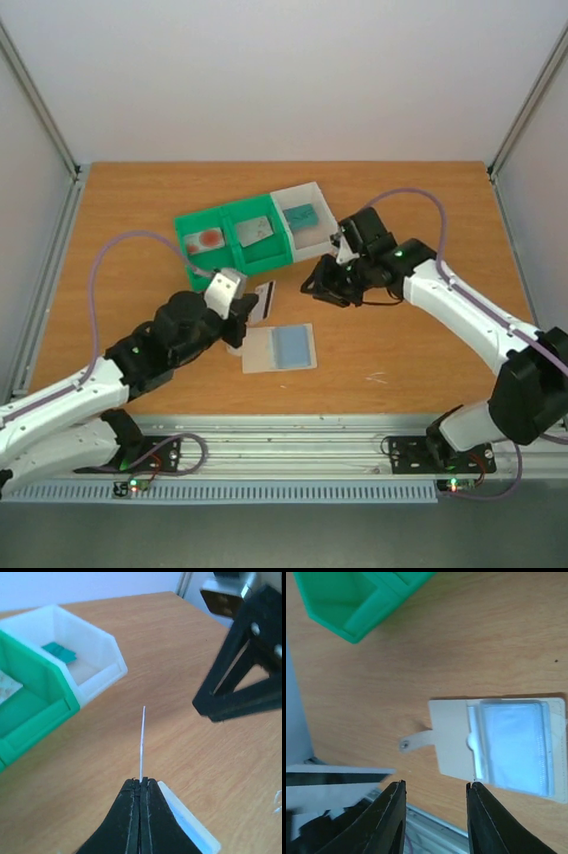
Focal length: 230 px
[request] How far are the pincers' tips from the holder at (454, 738)?
[reply] ~19.3 centimetres
[request] Figure out whether the blue card at (515, 746) lies left or right of the hand.
[reply] right
[request] How far ahead, along the approach direction, is the blue card at (515, 746) from the gripper fingers?
[reply] ~12.3 centimetres
